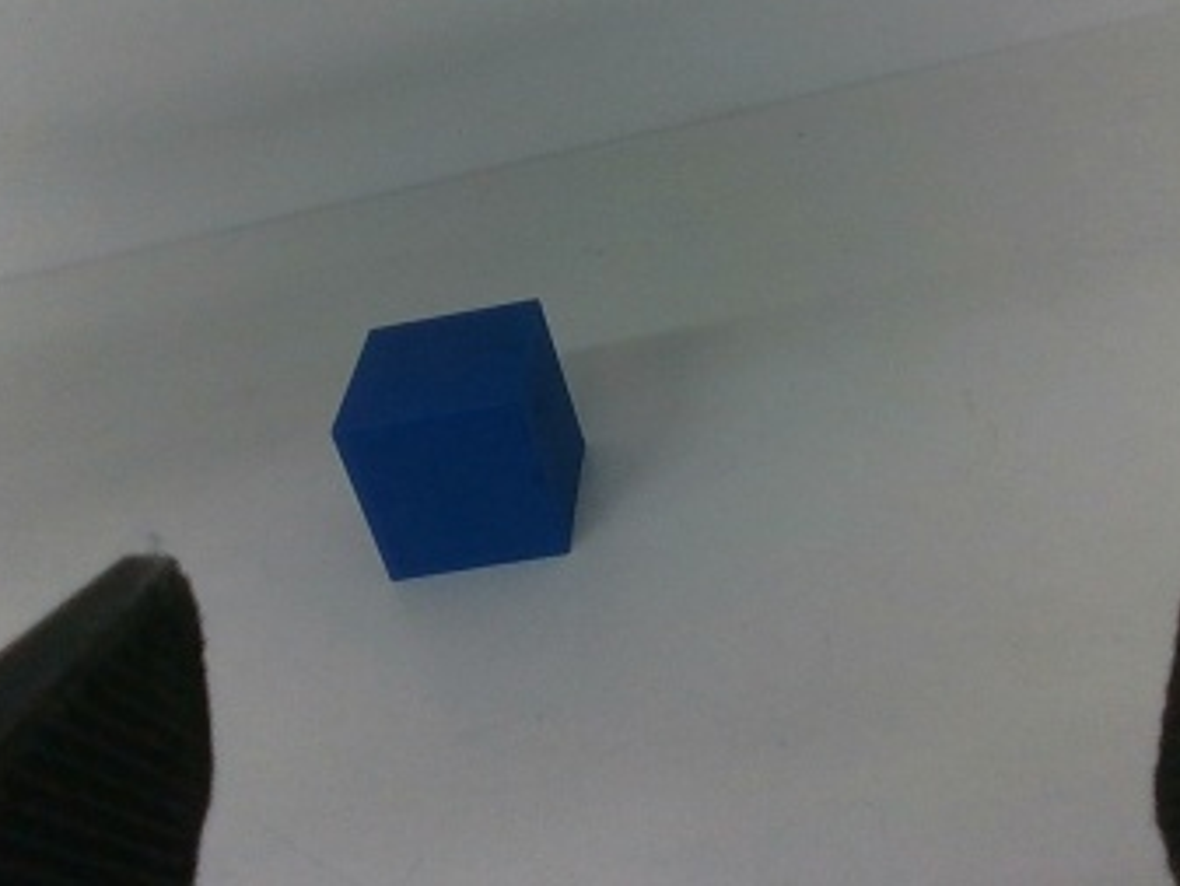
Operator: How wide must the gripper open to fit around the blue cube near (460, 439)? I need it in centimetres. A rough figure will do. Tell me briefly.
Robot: The blue cube near (460, 439) has a width of 6 centimetres.
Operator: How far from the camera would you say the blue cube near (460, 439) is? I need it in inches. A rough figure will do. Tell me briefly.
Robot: In this image, the depth of the blue cube near (460, 439) is roughly 16 inches.
